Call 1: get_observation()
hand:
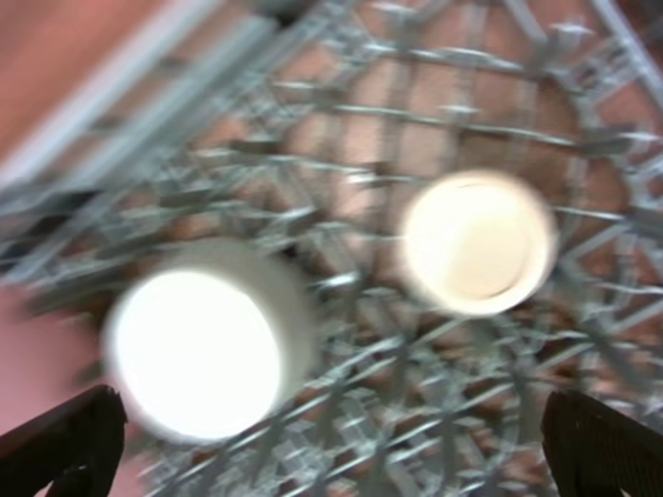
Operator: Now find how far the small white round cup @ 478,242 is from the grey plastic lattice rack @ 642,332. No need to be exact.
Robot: 16 cm
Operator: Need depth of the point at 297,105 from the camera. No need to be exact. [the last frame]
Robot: 29 cm
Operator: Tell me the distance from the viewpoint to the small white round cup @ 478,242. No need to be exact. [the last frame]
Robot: 18 cm
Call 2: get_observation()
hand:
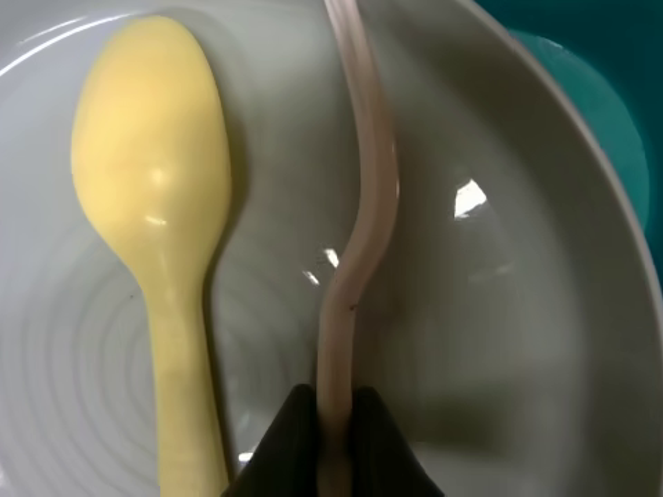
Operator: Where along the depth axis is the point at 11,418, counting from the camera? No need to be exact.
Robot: 11 cm
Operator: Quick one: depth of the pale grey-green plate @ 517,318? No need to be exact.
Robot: 9 cm
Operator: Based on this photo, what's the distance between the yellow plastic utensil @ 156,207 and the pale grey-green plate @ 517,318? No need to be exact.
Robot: 8 cm
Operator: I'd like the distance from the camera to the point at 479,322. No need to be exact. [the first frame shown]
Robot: 29 cm
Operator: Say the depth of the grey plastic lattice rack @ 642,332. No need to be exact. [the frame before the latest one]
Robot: 27 cm
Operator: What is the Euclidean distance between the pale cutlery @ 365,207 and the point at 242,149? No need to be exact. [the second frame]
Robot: 3 cm
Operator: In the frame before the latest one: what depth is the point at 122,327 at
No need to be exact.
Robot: 24 cm
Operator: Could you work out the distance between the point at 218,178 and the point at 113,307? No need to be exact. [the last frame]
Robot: 4 cm
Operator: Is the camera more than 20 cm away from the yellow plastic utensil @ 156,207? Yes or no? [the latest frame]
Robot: no
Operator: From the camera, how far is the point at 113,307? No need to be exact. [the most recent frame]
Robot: 11 cm
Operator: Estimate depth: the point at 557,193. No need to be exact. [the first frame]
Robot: 27 cm
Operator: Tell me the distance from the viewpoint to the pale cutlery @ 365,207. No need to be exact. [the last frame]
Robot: 9 cm
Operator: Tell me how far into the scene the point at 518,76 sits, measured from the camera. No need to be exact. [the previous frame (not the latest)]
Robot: 26 cm
